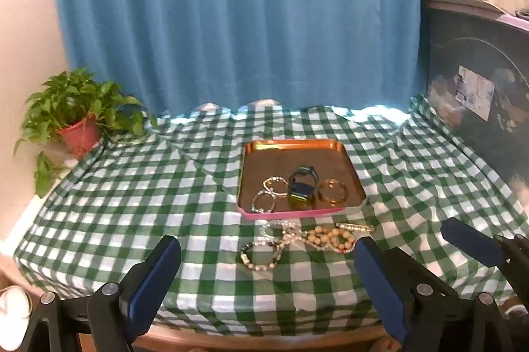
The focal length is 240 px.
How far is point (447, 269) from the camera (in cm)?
30.0
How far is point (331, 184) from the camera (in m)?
0.503
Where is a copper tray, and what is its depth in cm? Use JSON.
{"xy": [266, 159], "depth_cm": 59.4}
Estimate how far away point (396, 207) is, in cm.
42.4
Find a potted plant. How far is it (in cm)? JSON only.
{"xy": [72, 107], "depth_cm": 53.2}
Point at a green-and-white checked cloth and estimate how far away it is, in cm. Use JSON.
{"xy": [173, 182], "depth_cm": 53.7}
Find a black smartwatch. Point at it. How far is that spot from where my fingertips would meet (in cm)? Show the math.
Where the fingertips would meet: at (265, 234), depth ≈ 13.1 cm
Black smartwatch: at (301, 191), depth ≈ 47.3 cm
Forward = object depth − fingertip depth = 47.3 − 13.1 = 34.2 cm
Right of the fingertips ≈ 7.0 cm
Down from the fingertips ≈ 0.5 cm
Total distance = √(forward² + right² + down²) = √(34.2² + 7.0² + 0.5²) = 34.9 cm
